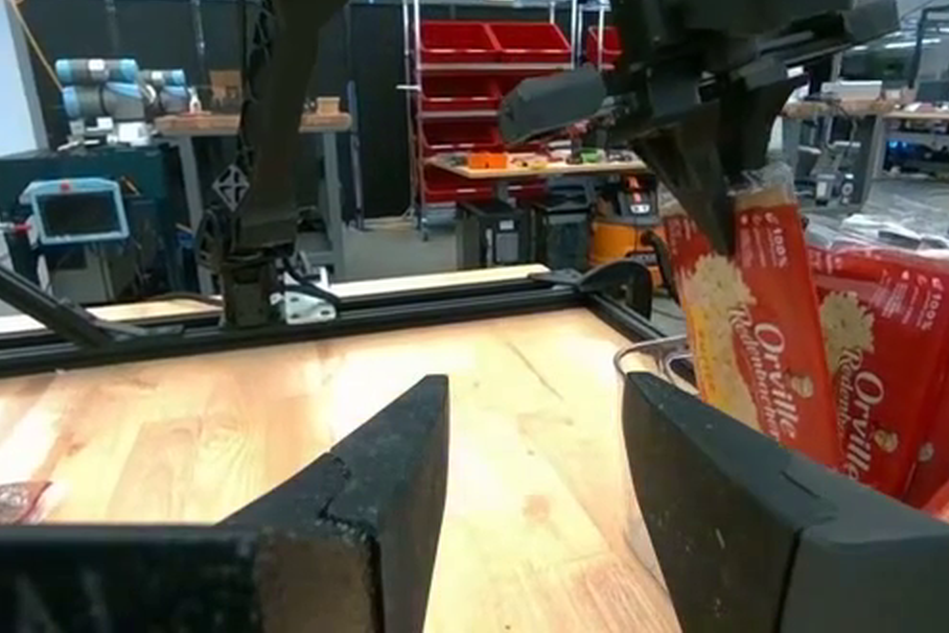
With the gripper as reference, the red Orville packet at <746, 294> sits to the right.
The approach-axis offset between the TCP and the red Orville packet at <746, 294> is 7.2 inches.
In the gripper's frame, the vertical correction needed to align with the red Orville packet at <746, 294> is 2.0 inches down.
